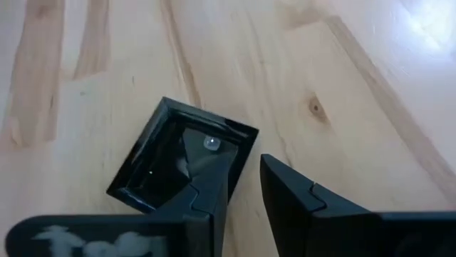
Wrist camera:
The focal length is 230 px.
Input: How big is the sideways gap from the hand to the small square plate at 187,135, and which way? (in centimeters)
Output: 3.4 to the left
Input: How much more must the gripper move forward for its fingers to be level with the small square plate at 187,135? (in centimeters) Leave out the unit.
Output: 3.4
